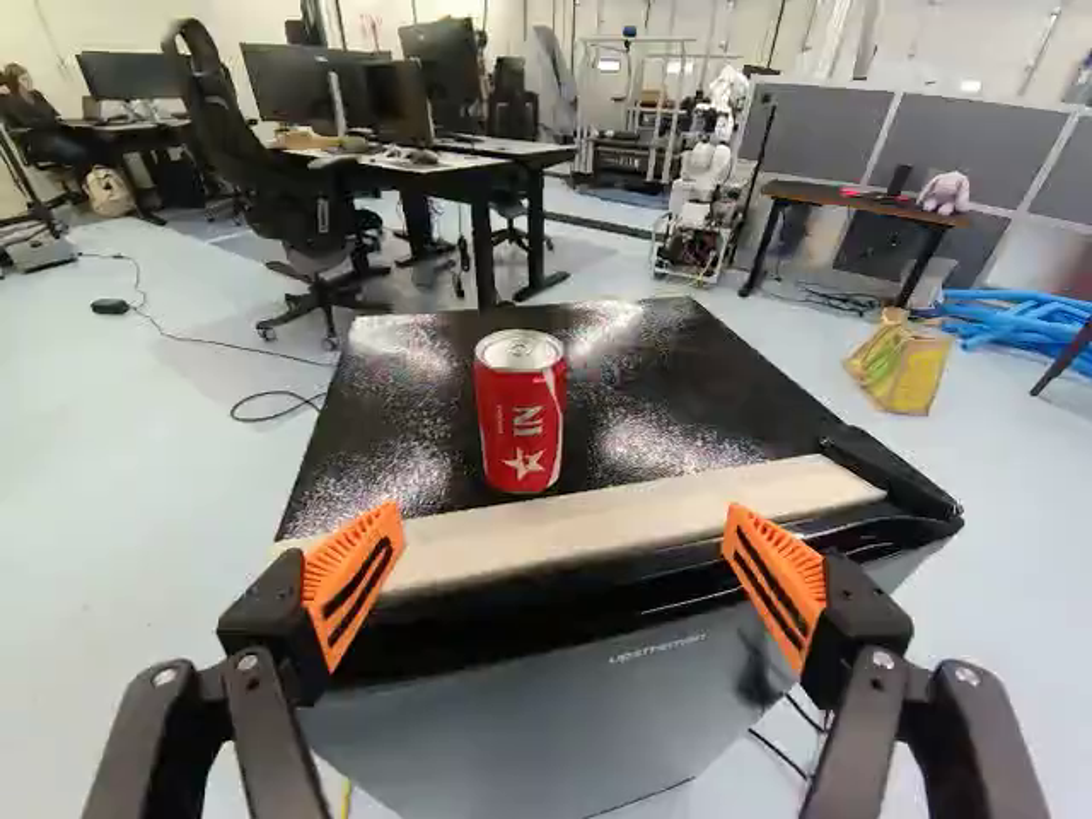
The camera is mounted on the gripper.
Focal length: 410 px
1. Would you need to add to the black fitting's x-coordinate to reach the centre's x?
No
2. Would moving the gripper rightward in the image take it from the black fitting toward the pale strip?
No
